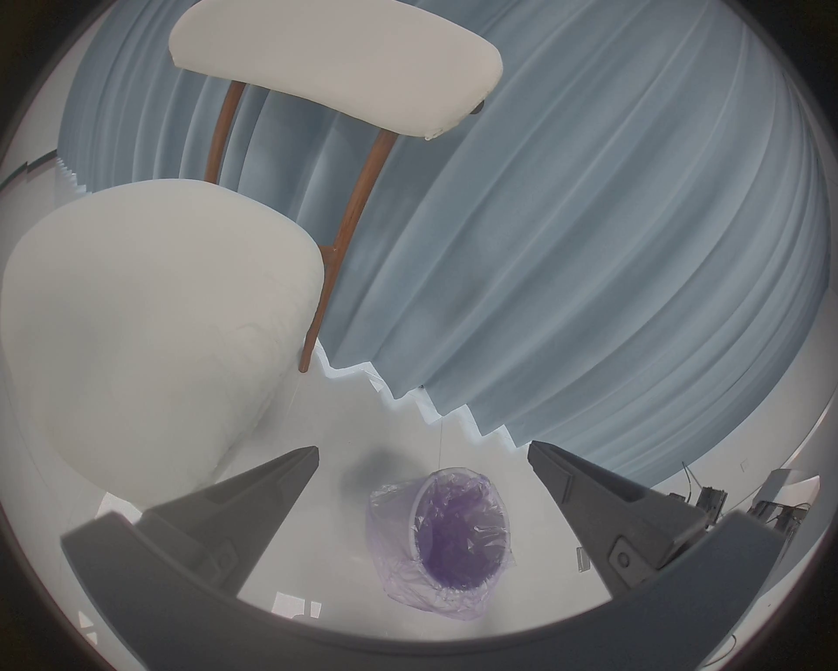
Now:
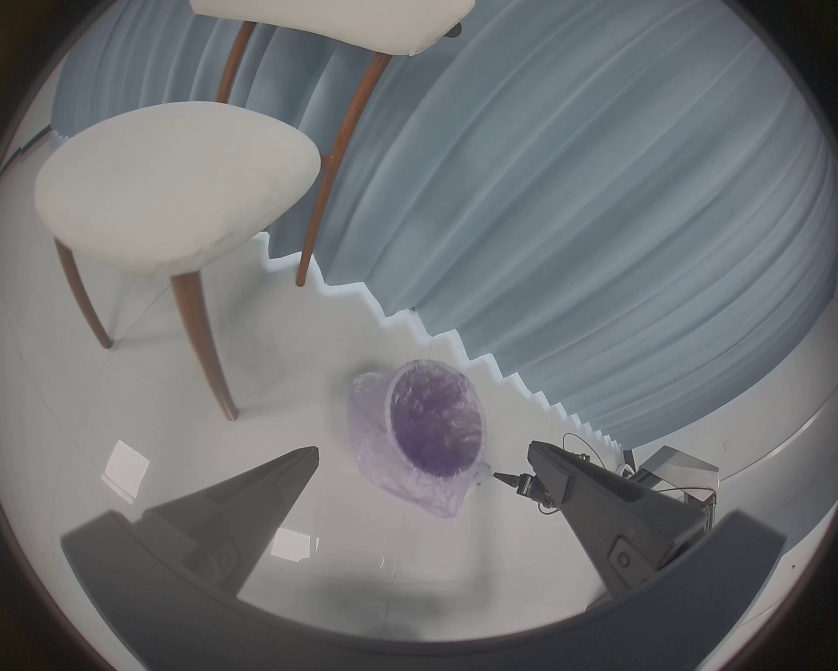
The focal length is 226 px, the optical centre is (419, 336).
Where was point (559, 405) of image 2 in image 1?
hidden
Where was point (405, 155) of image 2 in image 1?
[414, 242]
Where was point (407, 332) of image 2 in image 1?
[417, 412]
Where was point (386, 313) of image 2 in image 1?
[395, 396]
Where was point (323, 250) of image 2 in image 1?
[329, 336]
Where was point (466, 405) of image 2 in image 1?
[488, 507]
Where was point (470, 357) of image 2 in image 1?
[483, 432]
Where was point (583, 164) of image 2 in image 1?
[598, 239]
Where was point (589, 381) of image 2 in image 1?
[604, 440]
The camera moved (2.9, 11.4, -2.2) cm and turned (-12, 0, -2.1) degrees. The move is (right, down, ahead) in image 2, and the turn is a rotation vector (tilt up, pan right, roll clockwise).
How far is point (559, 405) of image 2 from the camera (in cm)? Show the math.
Match in image 1: hidden, so can't triangulate
Estimated depth ~ 117.5 cm
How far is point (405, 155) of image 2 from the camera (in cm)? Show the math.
Match in image 1: (414, 242)
Lens distortion: too large to triangulate
Estimated depth ~ 39.9 cm
